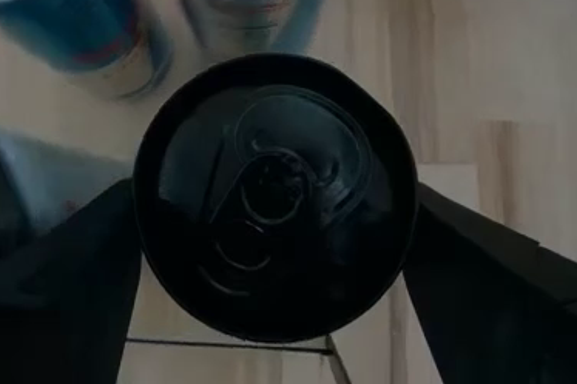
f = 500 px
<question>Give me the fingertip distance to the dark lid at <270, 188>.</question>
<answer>2.0 cm</answer>
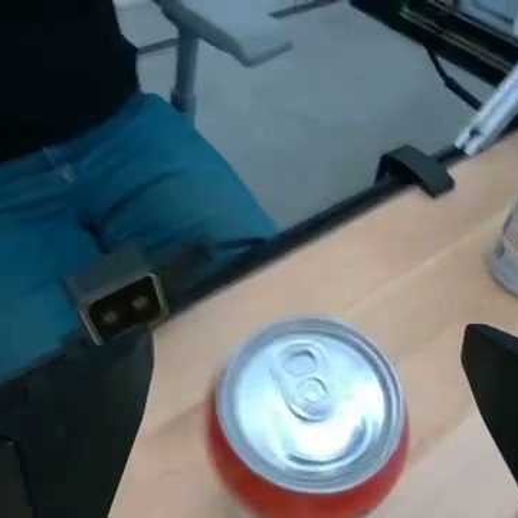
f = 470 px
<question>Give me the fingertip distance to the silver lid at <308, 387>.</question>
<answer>3.7 cm</answer>
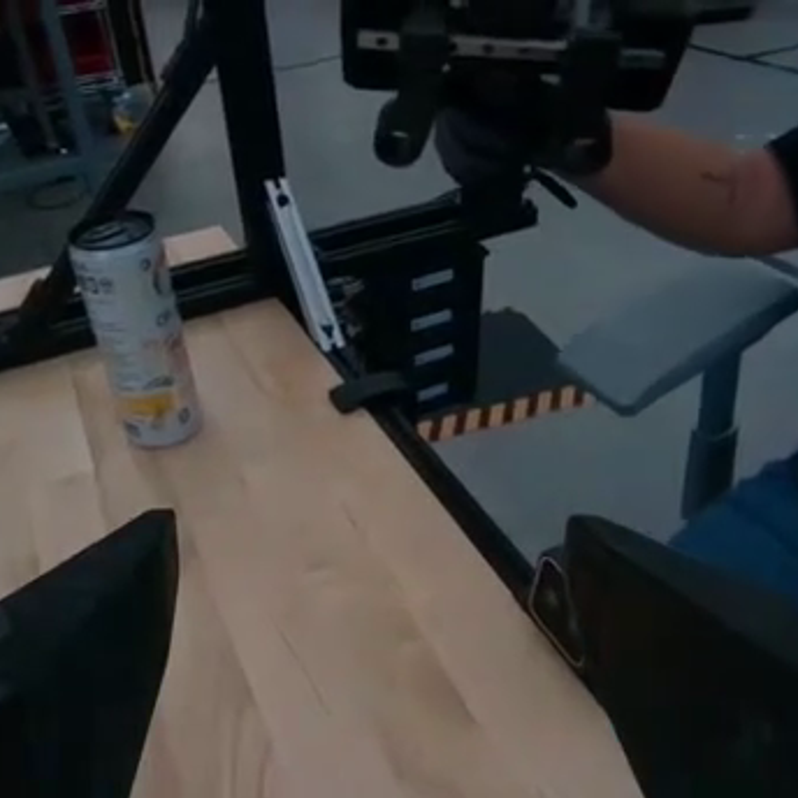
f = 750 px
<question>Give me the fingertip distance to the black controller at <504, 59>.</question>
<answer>32.7 cm</answer>
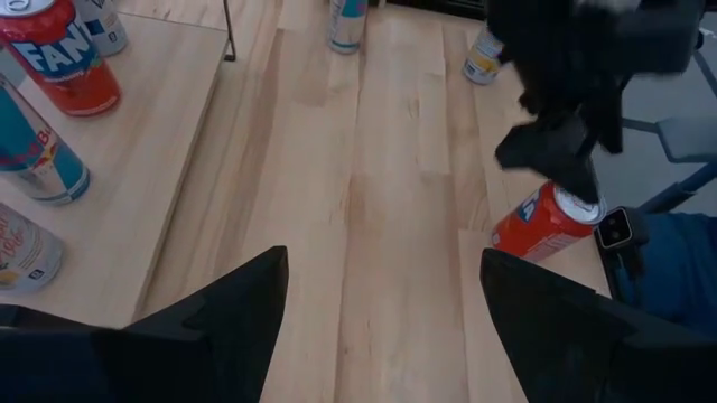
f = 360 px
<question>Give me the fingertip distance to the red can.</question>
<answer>30.6 cm</answer>
